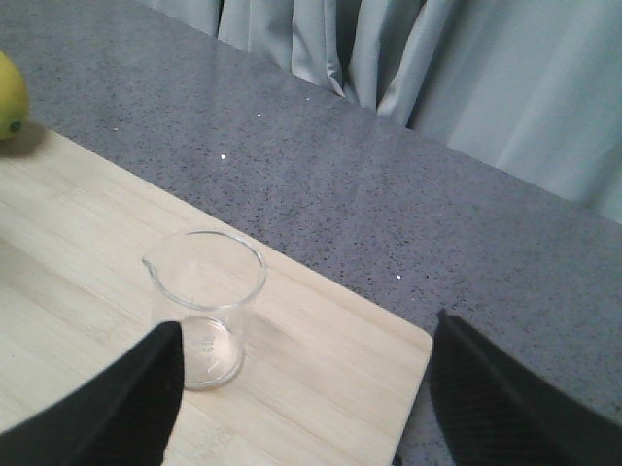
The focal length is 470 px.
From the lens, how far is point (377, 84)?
58.0cm

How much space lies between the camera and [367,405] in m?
0.24

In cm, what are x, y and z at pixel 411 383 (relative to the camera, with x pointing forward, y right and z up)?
(25.8, 5.3, -8.7)

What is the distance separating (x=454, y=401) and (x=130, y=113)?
424 millimetres

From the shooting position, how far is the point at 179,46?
1.982ft

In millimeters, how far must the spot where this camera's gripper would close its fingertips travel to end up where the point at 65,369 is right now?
157

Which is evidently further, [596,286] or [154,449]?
[596,286]

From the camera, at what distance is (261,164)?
434 mm

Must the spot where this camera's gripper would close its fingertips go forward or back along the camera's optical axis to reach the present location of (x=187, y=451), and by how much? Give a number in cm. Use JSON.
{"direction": "forward", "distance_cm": 8.6}

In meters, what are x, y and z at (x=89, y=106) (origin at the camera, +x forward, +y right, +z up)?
(0.439, -0.205, 0.106)

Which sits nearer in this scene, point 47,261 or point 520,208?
point 47,261

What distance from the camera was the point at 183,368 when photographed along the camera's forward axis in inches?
3.99

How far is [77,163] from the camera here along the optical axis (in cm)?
33.9

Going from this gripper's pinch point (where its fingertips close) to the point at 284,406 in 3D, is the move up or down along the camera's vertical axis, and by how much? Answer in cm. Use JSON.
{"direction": "down", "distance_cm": 5.7}

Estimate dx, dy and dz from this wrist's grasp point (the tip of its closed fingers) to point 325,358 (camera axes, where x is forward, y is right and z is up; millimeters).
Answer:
(141, 5, -42)

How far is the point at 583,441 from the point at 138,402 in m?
0.07

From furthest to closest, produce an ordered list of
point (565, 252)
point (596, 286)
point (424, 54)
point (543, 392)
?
point (424, 54) → point (565, 252) → point (596, 286) → point (543, 392)

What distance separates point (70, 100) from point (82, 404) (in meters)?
0.43

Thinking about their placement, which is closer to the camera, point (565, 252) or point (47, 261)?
point (47, 261)

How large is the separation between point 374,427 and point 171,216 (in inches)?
7.25

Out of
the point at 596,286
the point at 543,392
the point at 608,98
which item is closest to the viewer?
the point at 543,392

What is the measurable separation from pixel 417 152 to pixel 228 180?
0.23m

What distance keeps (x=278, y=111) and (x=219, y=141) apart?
0.353ft

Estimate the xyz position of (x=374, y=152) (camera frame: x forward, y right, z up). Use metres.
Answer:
(0.505, 0.064, 0.074)

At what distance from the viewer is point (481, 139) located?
56.3 centimetres

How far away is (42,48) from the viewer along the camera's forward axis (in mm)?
507

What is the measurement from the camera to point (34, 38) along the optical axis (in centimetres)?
52.2
